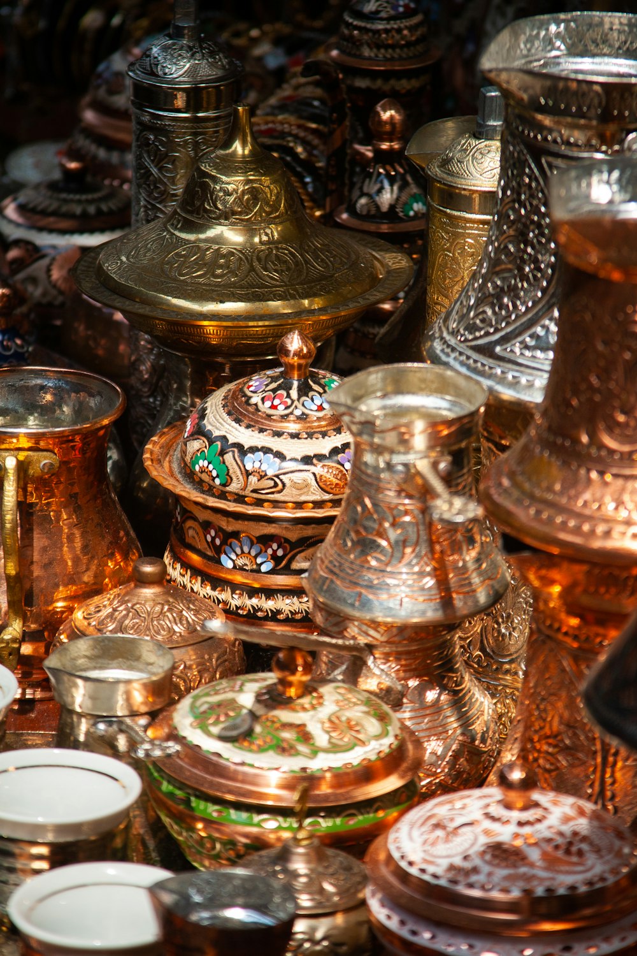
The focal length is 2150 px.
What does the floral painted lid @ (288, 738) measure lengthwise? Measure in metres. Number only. 0.122
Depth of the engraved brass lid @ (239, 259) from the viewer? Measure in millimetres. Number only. 1295
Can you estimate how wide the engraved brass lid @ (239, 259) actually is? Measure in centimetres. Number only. 20.0
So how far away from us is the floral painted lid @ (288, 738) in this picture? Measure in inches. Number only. 38.1
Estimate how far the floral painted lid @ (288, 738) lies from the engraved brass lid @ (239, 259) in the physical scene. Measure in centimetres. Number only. 41.3
